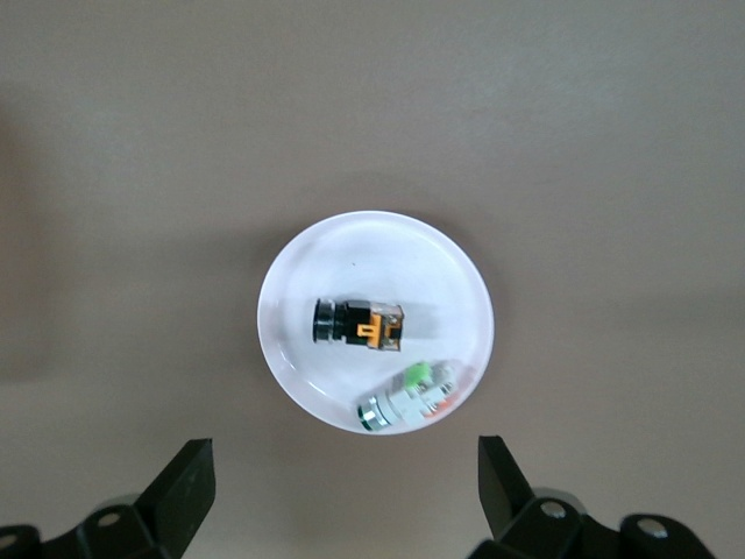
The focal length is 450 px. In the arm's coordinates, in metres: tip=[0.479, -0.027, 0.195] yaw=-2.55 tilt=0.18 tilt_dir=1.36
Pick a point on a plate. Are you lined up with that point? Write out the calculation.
Plate: pixel (381, 256)
Going straight down, the gripper lands at: (392, 294)
Gap right in the image ≈ -0.008 m
Gap up in the image ≈ 0.031 m
Image right, in the arm's axes = (cos(yaw), sin(yaw)) = (cos(-2.55), sin(-2.55)) = (-0.830, -0.558)
Image up, in the arm's axes = (-sin(yaw), cos(yaw)) = (0.558, -0.830)
Move = gap right × image right + gap up × image up = -0.008 × (-0.830, -0.558) + 0.031 × (0.558, -0.830) = (0.024, -0.021) m
Target = tip + move = (0.479, -0.027) + (0.024, -0.021) = (0.503, -0.048) m
Length of the move = √(0.024² + (-0.021)²) = 0.032 m
Lined up (within 0.02 m)? 0.032 ≥ 0.02, so no
